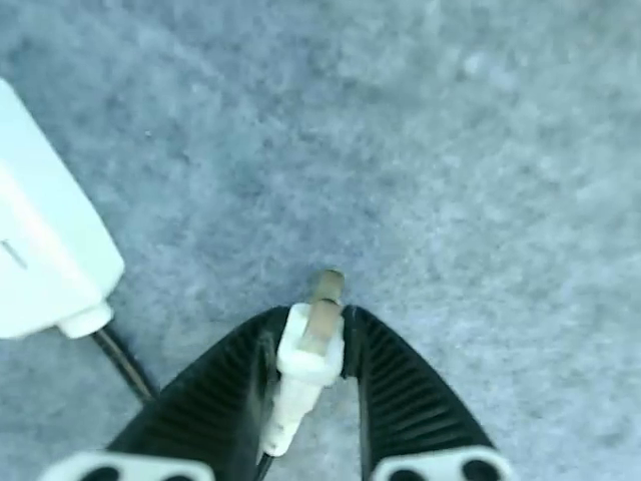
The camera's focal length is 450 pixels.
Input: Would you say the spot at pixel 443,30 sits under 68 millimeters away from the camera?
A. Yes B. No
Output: B.
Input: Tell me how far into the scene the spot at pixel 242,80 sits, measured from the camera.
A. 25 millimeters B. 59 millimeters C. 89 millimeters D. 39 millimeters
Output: C.
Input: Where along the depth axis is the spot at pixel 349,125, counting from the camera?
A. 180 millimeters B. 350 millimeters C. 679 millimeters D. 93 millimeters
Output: D.
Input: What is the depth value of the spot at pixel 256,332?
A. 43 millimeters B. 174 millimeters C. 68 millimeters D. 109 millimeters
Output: D.
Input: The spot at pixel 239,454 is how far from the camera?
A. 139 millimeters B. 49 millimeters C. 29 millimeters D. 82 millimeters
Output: D.
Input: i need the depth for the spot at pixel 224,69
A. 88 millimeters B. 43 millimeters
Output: A.
